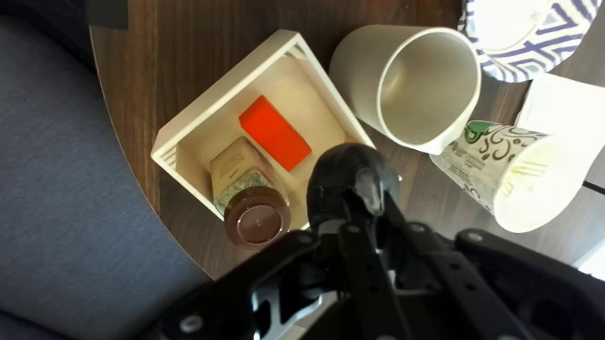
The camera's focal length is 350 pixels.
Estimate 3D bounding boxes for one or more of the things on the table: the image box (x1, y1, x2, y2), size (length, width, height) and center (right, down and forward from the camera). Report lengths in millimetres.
- paper cup: [329, 25, 481, 154]; [86, 79, 101]; [72, -71, 275] mm

